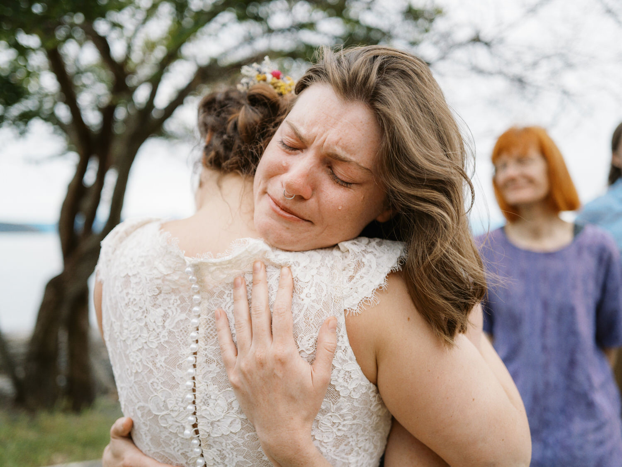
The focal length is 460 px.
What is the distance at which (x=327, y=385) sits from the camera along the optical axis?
1.17 metres

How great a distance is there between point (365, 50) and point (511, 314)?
79.2 inches

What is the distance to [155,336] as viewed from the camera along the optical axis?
4.21 ft

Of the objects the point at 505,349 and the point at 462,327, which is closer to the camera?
the point at 462,327

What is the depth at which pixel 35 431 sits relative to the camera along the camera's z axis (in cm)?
482

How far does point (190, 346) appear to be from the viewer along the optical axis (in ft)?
4.12

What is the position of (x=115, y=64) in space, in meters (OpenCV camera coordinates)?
(-2.03, -1.76, 4.82)

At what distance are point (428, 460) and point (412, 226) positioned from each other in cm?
67

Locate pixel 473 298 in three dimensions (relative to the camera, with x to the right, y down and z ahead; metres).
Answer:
(0.43, 0.17, 1.24)

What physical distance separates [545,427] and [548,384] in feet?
0.76

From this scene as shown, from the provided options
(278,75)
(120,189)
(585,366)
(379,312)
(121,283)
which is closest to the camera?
(379,312)

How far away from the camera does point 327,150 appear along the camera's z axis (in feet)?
4.04

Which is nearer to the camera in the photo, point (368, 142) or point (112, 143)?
point (368, 142)

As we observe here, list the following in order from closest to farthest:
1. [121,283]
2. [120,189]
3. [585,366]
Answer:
[121,283] < [585,366] < [120,189]

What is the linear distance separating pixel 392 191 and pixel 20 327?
13533 mm

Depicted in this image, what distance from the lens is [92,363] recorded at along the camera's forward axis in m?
7.02

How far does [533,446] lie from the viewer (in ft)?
8.35

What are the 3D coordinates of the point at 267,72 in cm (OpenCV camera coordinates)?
(-18, -66, 189)

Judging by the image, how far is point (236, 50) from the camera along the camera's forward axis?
4727 millimetres

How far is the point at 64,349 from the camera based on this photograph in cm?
677

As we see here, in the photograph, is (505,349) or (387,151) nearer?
(387,151)

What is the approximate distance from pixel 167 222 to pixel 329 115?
617 mm

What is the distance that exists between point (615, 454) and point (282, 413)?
2264 mm
